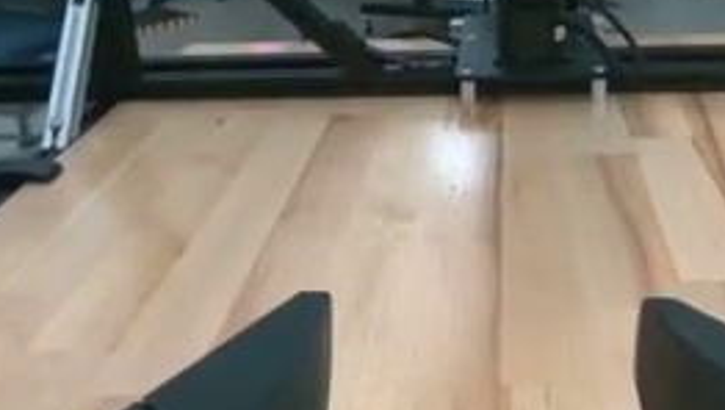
Looking at this photo, what's the depth of the spot at (267, 286) in millimeters? Use a full sentence.
As far as I can tell, the spot at (267, 286) is 502 mm from the camera.
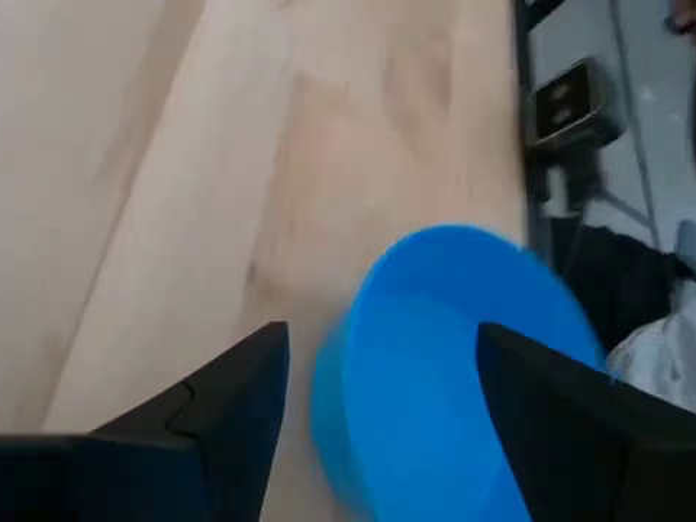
Looking at this photo, what's the depth of the spot at (403, 147) in millimeters? Use a full sentence.
As far as I can tell, the spot at (403, 147) is 243 mm from the camera.
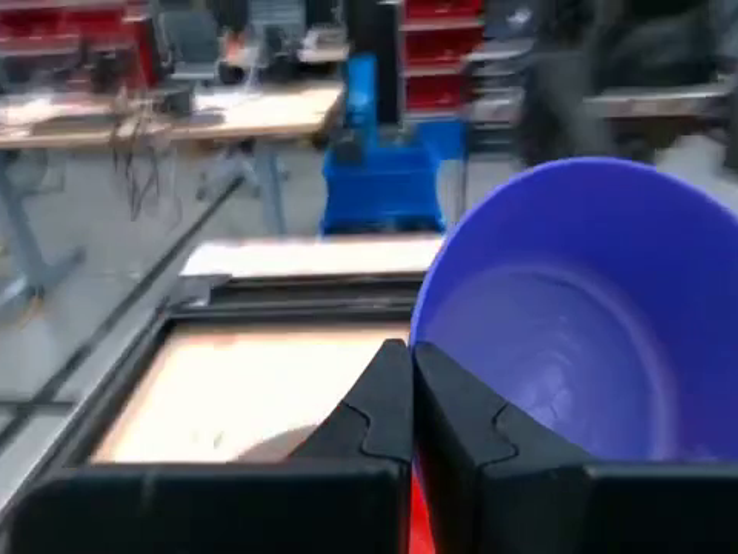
Looking at this photo, what's the depth of the spot at (26, 385) in millimeters? Use a full sentence.
As far as I can tell, the spot at (26, 385) is 1724 mm from the camera.
